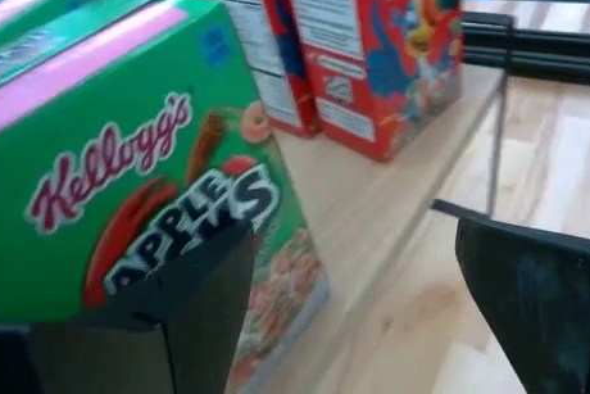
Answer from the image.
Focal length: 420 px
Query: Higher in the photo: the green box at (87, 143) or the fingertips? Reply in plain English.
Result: The green box at (87, 143) is higher in the photo.
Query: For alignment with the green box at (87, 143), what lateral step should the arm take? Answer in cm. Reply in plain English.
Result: Measured sideways from the fingers, the position of the green box at (87, 143) is 5 cm to the left.
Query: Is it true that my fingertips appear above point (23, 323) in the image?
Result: Yes.
